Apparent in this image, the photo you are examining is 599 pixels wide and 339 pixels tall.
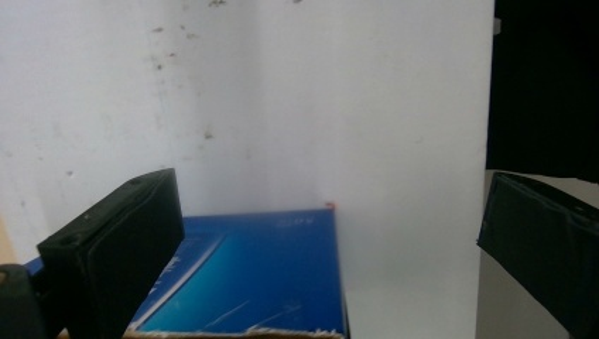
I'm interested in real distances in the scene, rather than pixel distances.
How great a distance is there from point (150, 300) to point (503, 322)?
1.338 meters

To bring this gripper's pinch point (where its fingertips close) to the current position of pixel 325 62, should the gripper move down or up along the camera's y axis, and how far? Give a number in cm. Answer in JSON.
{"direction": "up", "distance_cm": 10.2}

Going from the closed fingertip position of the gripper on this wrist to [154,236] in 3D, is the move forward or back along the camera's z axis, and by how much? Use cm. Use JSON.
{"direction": "back", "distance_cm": 3.5}

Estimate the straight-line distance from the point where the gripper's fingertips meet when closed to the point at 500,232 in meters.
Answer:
0.055

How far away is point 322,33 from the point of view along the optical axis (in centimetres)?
26.5

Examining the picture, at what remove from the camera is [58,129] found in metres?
0.302

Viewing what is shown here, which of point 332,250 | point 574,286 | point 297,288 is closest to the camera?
point 574,286

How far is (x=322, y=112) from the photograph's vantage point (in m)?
0.281

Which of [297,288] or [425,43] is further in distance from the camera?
[425,43]

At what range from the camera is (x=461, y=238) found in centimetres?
30.2

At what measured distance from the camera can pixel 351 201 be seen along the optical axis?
0.986 ft

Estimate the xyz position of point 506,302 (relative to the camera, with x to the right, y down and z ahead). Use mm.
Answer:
(741, 478, 1091)

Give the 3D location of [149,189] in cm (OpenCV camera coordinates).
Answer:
(-3.8, 0.5, 7.8)

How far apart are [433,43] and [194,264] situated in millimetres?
262

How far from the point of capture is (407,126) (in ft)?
0.917

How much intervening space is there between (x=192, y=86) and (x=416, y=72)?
20.2 centimetres

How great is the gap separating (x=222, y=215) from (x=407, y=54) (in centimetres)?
23.0

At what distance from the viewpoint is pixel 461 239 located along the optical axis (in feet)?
0.994

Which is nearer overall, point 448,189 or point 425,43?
point 425,43

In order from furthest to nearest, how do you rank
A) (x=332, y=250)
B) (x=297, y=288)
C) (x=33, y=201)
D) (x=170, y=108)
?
(x=33, y=201) > (x=170, y=108) > (x=332, y=250) > (x=297, y=288)

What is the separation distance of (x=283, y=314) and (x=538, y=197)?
0.432 ft

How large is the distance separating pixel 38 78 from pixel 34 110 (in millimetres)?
33

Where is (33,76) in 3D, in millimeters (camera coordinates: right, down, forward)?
(-254, -89, 290)

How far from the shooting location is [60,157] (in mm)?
310

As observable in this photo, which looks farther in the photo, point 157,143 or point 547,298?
point 157,143

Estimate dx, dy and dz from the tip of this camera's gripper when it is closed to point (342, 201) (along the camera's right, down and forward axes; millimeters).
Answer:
(32, 23, 188)

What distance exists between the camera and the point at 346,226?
0.308 metres
